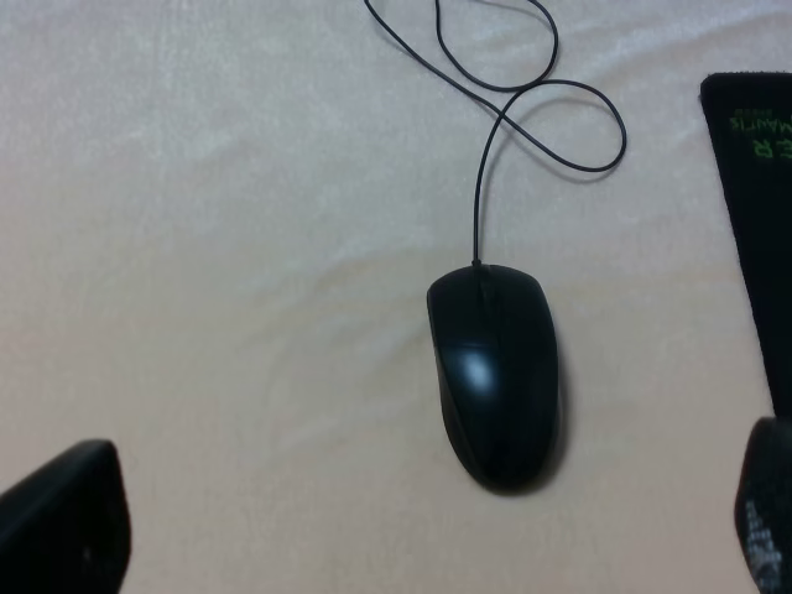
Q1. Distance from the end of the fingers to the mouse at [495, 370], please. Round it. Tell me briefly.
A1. The gap between the jaw tips and the mouse at [495, 370] is about 0.21 m.

